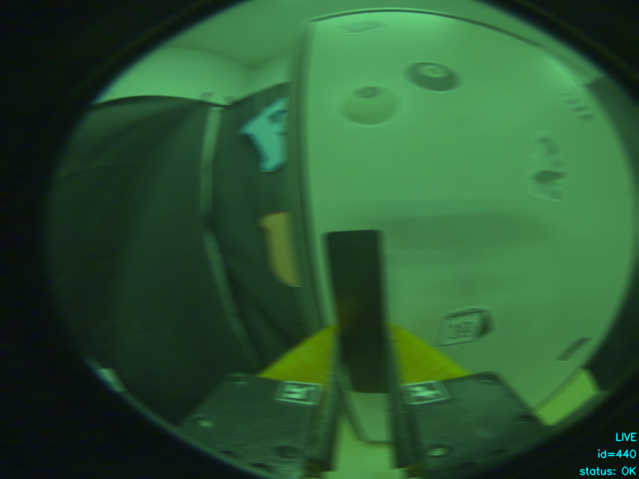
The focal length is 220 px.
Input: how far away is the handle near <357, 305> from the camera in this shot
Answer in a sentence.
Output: I'd estimate 11.7 cm.
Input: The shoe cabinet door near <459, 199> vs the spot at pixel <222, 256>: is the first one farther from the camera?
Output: no
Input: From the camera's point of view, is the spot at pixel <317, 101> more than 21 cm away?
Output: no
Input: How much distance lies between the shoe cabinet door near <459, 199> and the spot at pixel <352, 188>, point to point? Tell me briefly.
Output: Approximately 7.3 cm.
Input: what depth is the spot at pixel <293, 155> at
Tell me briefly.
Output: 15.3 cm.
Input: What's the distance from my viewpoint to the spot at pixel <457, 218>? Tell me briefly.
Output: Depth: 12.1 cm.
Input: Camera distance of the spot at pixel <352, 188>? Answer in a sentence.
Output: I'd estimate 14.2 cm.
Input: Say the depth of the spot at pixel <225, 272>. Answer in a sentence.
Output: The depth is 88.0 cm.
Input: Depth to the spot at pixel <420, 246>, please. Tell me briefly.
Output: Somewhere near 13.1 cm.
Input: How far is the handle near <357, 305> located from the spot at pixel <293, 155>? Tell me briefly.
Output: Estimated: 12.7 cm.
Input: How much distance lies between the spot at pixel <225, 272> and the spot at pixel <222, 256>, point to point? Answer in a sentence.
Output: It comes to 8.2 cm.
